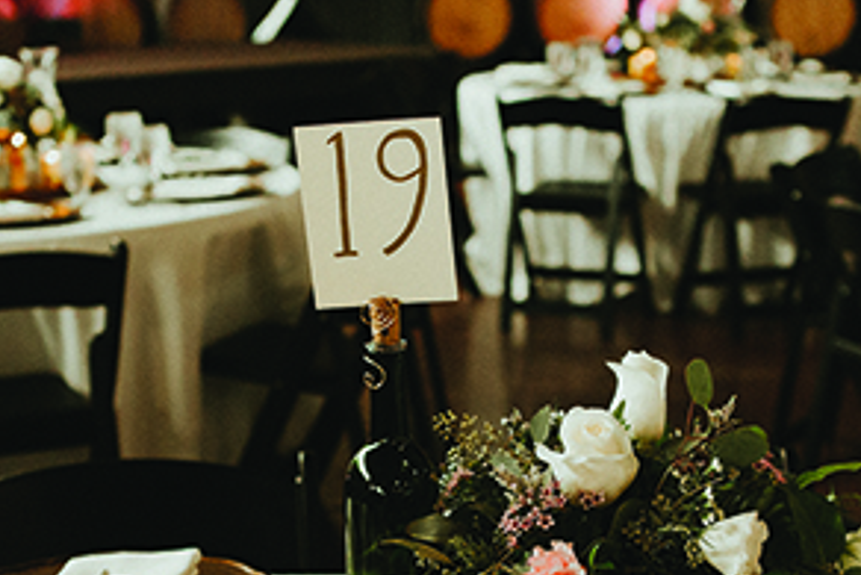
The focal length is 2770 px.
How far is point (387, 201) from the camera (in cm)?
208.7
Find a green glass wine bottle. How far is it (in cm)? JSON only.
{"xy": [387, 517], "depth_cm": 210.6}
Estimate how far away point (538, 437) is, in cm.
203.9
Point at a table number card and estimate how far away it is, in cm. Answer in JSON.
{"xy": [375, 210], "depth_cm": 209.1}
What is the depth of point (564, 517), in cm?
198.9
